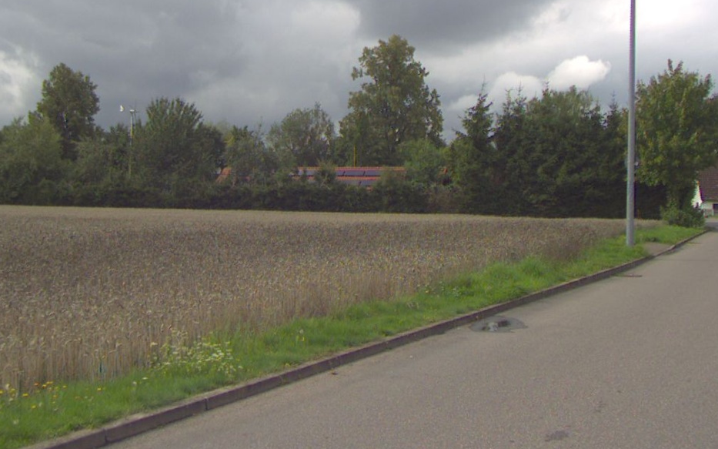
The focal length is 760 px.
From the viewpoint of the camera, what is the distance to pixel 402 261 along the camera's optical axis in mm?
12937

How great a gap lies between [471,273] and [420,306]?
9.28 ft

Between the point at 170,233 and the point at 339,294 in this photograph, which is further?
the point at 170,233

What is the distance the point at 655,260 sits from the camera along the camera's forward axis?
68.5 feet

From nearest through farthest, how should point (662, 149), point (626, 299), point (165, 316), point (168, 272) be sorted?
point (165, 316), point (168, 272), point (626, 299), point (662, 149)

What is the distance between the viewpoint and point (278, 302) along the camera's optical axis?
9.79 meters

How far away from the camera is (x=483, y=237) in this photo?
17622 mm

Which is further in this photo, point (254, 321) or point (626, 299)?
point (626, 299)

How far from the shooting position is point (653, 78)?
48.7 metres

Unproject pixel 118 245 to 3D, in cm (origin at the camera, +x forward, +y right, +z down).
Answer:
(1309, -429, 37)

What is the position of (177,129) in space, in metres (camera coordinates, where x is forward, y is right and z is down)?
(65.19, -16.08, -8.01)

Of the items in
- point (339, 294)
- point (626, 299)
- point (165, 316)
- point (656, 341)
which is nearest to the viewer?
point (165, 316)

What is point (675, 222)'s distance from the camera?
38693mm

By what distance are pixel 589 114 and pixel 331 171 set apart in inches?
791

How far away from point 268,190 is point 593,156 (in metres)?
23.4

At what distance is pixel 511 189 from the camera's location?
54.2m

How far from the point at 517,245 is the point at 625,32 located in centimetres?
909

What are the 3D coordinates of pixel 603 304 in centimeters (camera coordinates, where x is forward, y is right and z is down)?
(1192, 354, 112)

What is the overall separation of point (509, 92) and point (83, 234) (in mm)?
44103

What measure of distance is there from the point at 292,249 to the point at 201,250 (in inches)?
70.5

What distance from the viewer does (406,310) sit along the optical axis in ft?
32.0

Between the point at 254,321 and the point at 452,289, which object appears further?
the point at 452,289

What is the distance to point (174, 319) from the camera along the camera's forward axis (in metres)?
7.85
